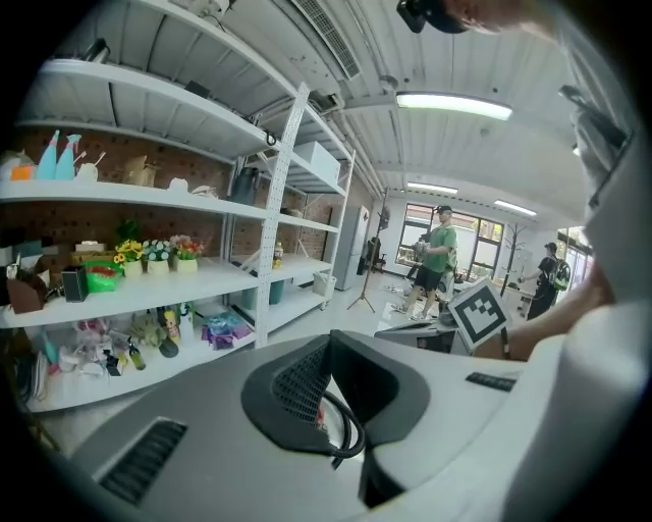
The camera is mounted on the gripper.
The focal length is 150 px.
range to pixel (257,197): 143.0 centimetres
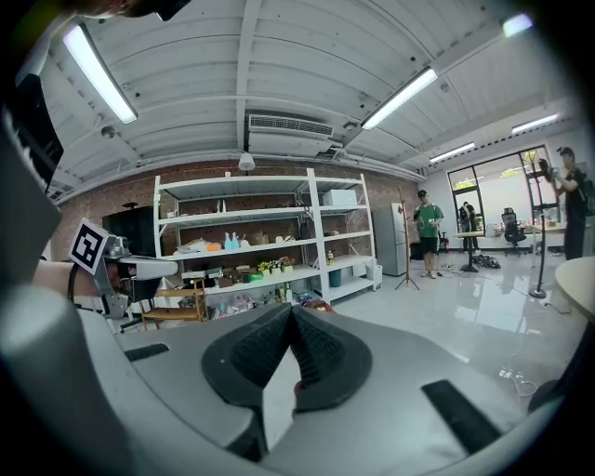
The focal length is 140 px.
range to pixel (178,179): 181.8 centimetres
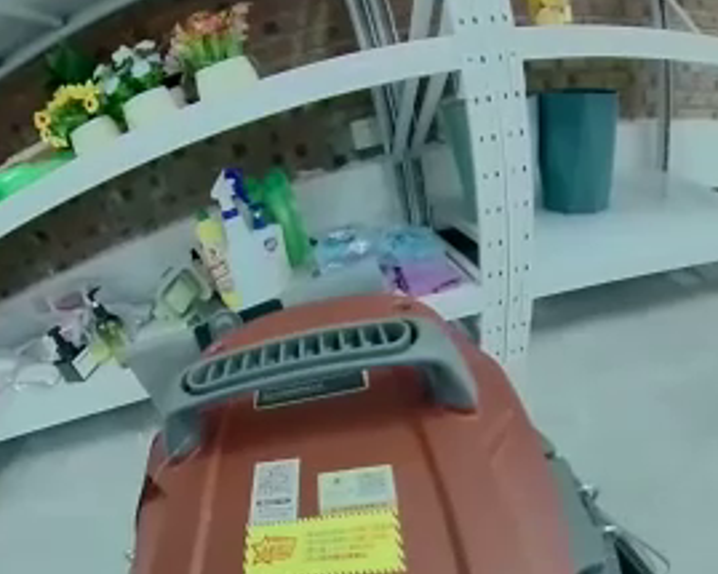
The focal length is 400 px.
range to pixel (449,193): 132.3 centimetres
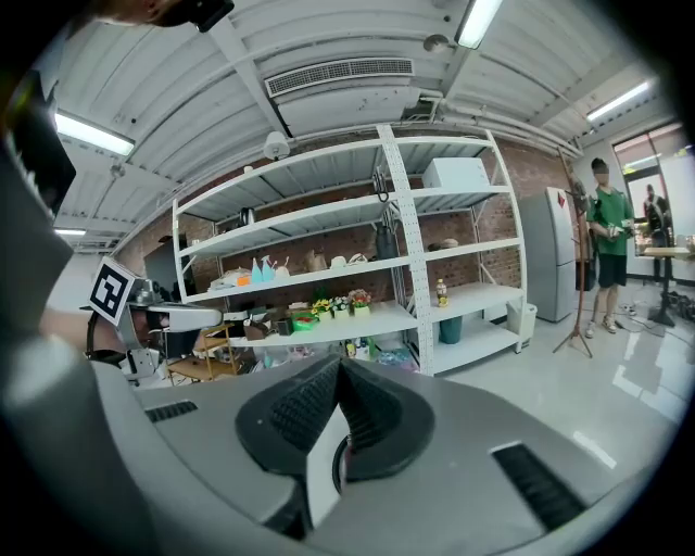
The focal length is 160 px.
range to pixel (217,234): 170.5 centimetres
